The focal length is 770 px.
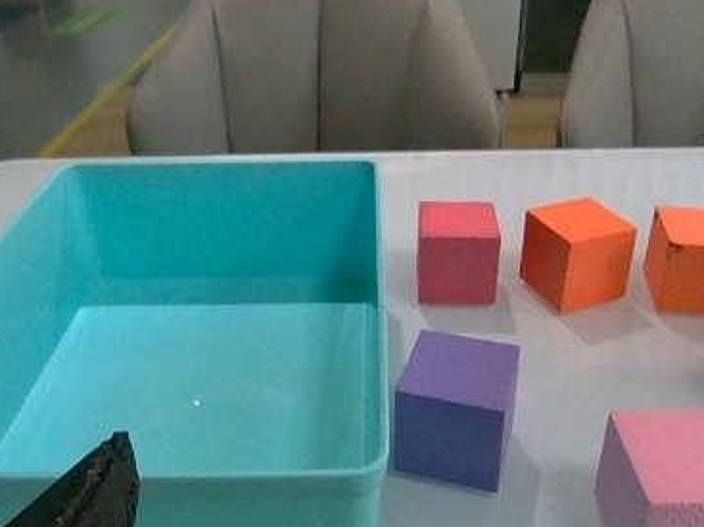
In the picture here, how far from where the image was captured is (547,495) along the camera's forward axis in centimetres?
41.8

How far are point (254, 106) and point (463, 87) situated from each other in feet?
0.951

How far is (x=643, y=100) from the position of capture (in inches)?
39.32

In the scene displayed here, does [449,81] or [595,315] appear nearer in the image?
[595,315]

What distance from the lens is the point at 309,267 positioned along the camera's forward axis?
1.967 ft

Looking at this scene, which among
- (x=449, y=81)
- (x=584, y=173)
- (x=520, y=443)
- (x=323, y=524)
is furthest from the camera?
(x=449, y=81)

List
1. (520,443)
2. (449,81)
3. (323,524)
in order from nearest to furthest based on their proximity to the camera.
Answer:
(323,524)
(520,443)
(449,81)

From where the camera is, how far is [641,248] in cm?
65.3

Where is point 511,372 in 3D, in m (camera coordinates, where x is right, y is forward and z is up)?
(0.085, 0.408, -0.058)

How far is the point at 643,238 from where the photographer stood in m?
0.668

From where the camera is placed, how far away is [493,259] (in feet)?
1.817

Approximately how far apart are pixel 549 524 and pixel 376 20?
29.75 inches

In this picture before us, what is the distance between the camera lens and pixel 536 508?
0.409 metres

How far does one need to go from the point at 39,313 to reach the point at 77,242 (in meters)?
0.081

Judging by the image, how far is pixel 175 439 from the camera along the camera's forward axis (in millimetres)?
457

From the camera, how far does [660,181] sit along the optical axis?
2.539 ft

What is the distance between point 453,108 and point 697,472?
0.665m

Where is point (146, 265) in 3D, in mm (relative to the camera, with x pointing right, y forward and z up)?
(-161, 603, -2)

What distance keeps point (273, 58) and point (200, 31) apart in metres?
0.101

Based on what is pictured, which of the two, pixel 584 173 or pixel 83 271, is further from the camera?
pixel 584 173

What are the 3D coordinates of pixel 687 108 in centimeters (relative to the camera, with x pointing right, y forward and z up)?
(44.6, 101.1, 20.7)

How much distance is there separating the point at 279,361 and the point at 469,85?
541 millimetres

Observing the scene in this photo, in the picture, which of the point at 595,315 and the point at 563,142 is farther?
the point at 563,142
